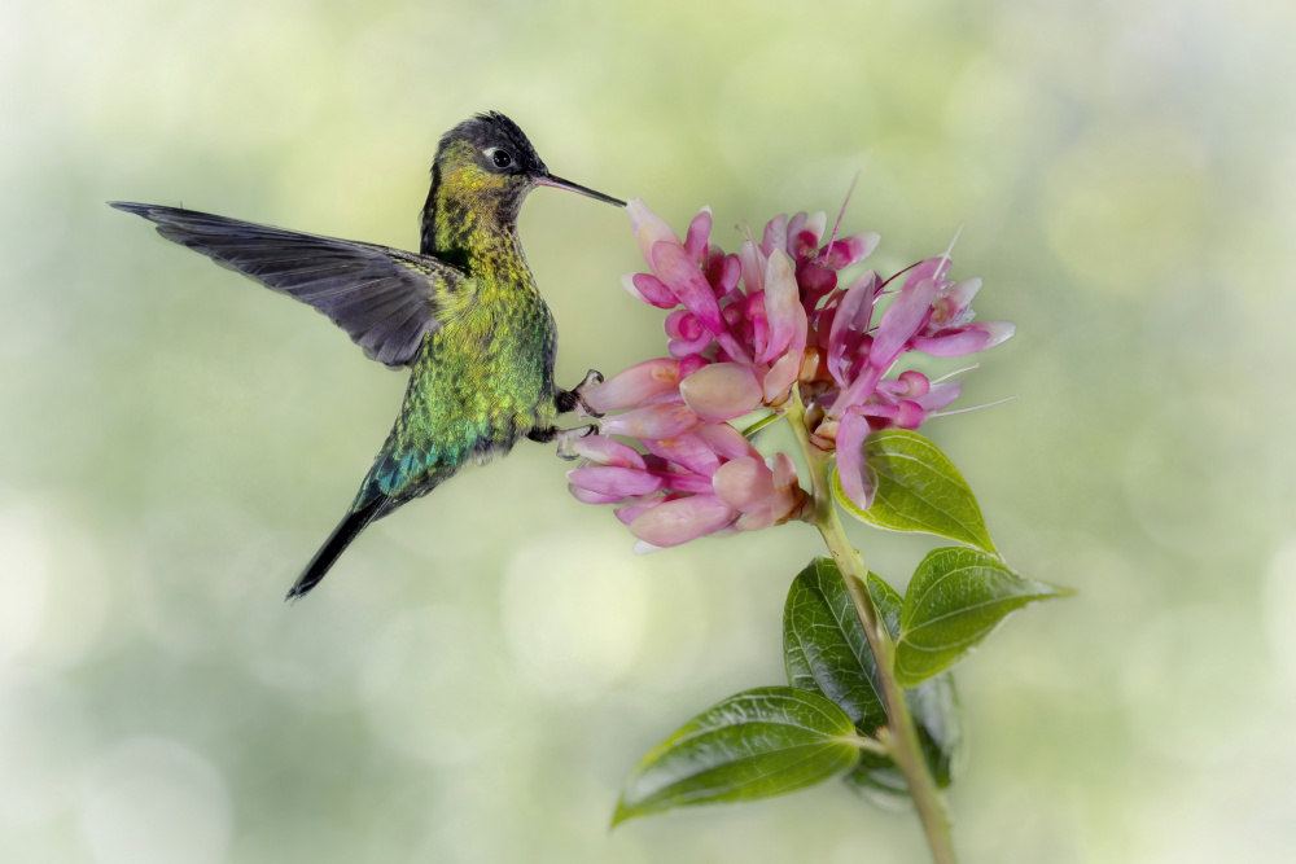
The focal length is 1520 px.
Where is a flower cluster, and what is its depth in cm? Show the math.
Position in the image: (758, 367)
Edges: (572, 483), (949, 266)
Size in pixels = √((949 - 572)² + (483 - 266)²) = 435 px
True size ≈ 7.7 cm
Depth = focal length × true size / size in pixels = 1520 × 7.7 / 435 = 26.9 cm
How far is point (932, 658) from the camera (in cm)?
24.2
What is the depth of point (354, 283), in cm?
32.6
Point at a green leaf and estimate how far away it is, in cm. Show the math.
Position in the image: (744, 751)
Edges: (622, 790), (848, 720)
Size in pixels = √((848 - 622)² + (790 - 720)²) = 237 px
True size ≈ 3.9 cm
Depth = focal length × true size / size in pixels = 1520 × 3.9 / 237 = 25.0 cm
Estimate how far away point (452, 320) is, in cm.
34.9
